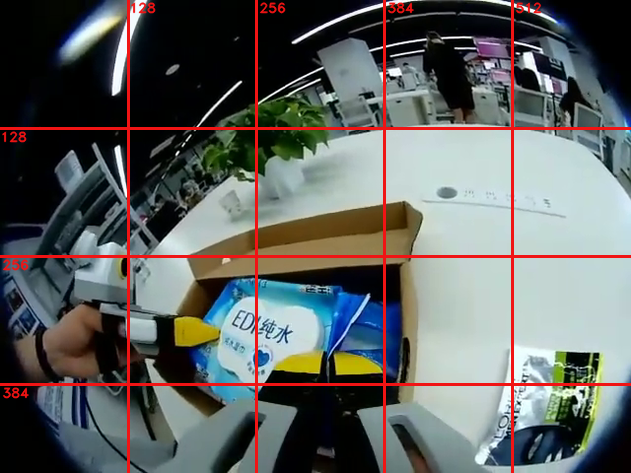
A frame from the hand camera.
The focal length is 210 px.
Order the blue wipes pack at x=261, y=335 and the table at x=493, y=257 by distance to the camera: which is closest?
blue wipes pack
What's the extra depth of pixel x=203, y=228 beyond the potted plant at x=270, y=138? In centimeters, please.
32.9
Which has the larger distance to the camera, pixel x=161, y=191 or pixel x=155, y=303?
pixel x=161, y=191
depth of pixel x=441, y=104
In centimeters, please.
191.3
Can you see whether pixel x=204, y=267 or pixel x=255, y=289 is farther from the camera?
pixel x=204, y=267
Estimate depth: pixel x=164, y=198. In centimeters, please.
421.0
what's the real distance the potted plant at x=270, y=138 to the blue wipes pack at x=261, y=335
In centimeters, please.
48.8
